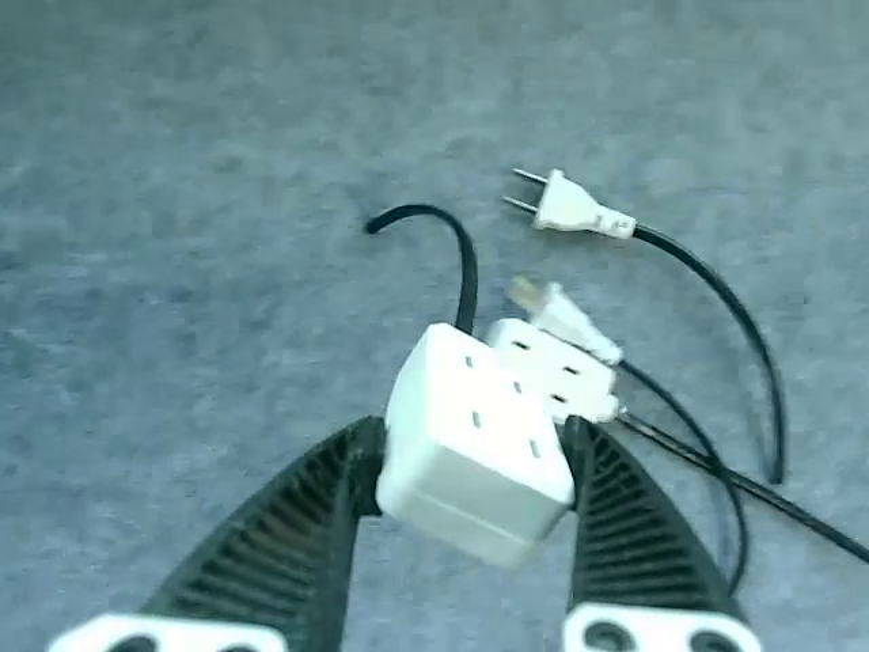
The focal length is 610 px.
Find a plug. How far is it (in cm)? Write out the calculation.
Location: (565, 207)
Opposite edges: (566, 230), (572, 180)
Size in pixels = sqrt((572 - 566)^2 + (230 - 180)^2) = 50 px
True size: about 2.1 cm
Depth = focal length * true size / size in pixels = 610 * 2.1 / 50 = 25.6 cm
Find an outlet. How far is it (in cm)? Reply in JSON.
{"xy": [572, 383], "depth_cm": 23.0}
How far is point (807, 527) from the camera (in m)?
0.250
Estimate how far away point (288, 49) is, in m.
0.261
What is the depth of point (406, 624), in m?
0.239
